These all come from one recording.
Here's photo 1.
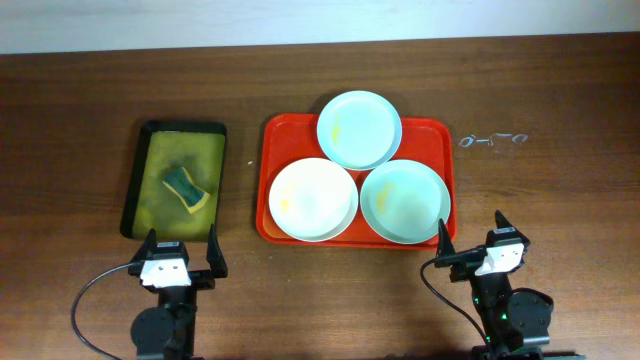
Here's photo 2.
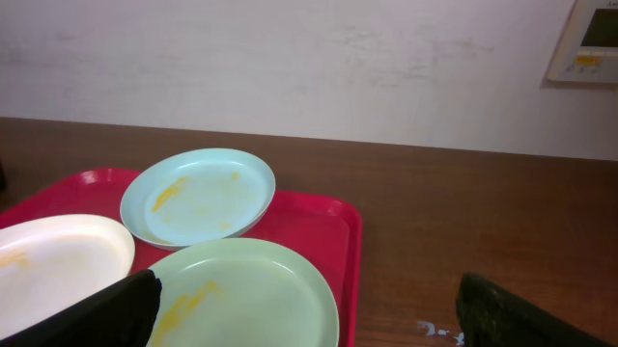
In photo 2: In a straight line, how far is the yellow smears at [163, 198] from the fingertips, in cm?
approximately 36.3 cm
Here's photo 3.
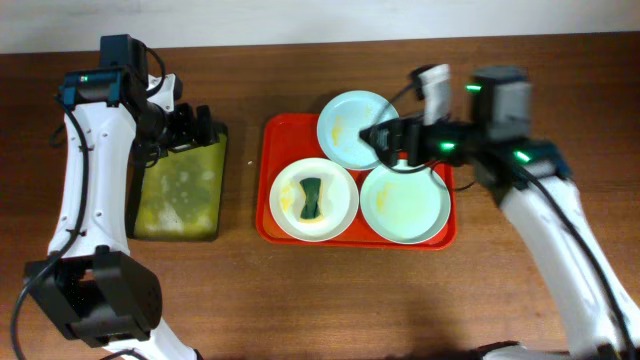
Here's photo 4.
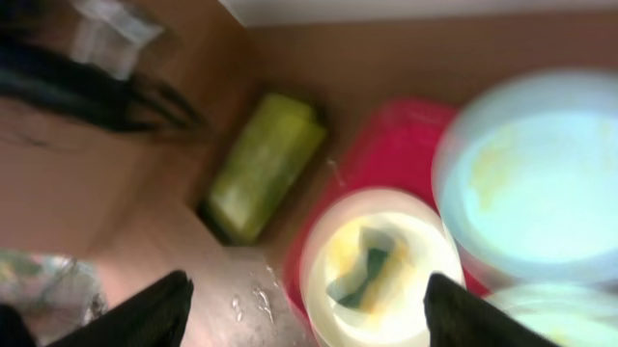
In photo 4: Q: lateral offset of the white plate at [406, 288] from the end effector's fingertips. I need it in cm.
right 10.7 cm
